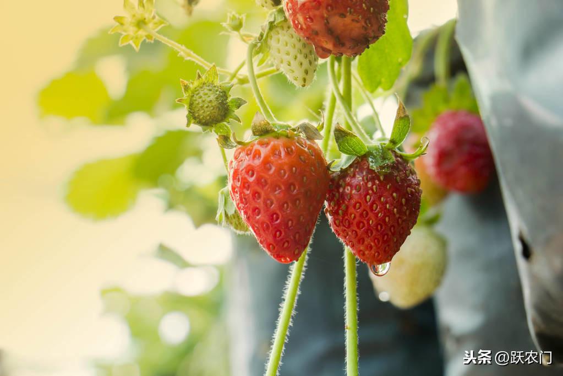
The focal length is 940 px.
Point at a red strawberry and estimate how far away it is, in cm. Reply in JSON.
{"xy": [279, 192], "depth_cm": 28.2}
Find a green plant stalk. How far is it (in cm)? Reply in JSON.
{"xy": [184, 50], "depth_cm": 31.6}
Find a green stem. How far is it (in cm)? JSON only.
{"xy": [343, 101], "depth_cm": 29.5}
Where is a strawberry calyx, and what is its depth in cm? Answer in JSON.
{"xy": [272, 131], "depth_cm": 28.9}
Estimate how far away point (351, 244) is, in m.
0.292
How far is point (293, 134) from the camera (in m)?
0.289
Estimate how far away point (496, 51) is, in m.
0.307
